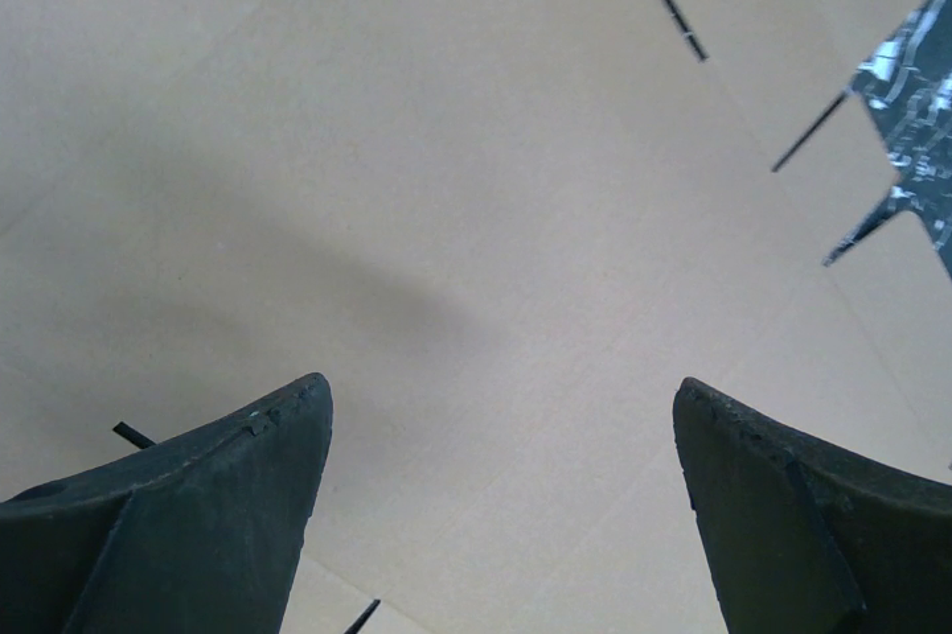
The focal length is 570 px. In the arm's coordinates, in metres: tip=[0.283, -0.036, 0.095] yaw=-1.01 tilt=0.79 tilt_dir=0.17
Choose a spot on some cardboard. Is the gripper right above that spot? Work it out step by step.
Cardboard: pixel (439, 201)
Where the gripper would land: (431, 337)
Offset right in the picture ≈ 0.004 m
Offset up in the picture ≈ 0.052 m
Picture right, in the arm's axes = (cos(yaw), sin(yaw)) = (cos(-1.01), sin(-1.01)) = (0.532, -0.847)
Picture up, in the arm's axes = (-sin(yaw), cos(yaw)) = (0.847, 0.532)
Move = offset right · picture right + offset up · picture up = 0.004 · (0.532, -0.847) + 0.052 · (0.847, 0.532) = (0.046, 0.024) m
Goal = tip + move = (0.283, -0.036) + (0.046, 0.024) = (0.329, -0.012) m
Length of the move = √(0.046² + 0.024²) = 0.052 m
Lined up (within 0.02 m)? 0.052 ≥ 0.02, so no
